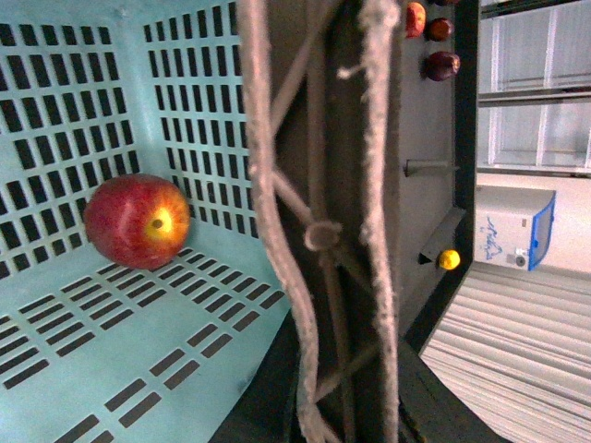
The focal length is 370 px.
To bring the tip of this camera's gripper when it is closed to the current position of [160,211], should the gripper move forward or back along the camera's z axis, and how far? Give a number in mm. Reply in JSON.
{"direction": "forward", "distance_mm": 170}

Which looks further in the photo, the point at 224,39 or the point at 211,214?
the point at 211,214

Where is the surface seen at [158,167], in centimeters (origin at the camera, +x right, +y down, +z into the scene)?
(-11.9, -5.1, 31.8)

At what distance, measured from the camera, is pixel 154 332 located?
0.243 meters

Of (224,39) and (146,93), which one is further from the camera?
(146,93)

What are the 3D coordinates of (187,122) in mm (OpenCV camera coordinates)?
(-85, -82, 293)

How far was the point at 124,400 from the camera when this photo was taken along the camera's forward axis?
20.3 centimetres

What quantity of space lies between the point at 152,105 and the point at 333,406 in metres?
0.287

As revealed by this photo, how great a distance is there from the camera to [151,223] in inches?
10.61

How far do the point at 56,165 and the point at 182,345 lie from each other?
0.527ft

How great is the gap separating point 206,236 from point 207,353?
0.386ft

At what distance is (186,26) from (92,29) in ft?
0.219

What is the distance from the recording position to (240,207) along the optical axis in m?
0.295

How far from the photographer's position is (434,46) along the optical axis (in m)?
1.046

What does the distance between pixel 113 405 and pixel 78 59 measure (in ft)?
0.758

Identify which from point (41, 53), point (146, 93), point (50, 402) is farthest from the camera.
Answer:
point (146, 93)

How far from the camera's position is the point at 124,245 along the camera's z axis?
266 mm

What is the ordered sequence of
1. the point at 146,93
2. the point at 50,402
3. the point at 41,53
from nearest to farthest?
the point at 50,402, the point at 41,53, the point at 146,93

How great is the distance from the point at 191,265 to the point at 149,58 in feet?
0.544

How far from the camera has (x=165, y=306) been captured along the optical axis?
264 mm

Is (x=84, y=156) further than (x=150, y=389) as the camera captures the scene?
Yes

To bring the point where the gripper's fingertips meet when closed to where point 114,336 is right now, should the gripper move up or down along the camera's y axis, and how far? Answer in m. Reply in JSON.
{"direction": "down", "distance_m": 0.051}

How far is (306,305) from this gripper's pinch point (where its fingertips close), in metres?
0.032

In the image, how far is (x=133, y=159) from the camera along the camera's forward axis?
30.6cm

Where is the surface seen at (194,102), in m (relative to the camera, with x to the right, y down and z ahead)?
(-0.078, -0.095, 0.283)

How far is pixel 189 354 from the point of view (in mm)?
229

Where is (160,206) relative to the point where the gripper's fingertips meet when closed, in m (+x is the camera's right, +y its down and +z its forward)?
(-0.109, -0.036, 0.171)
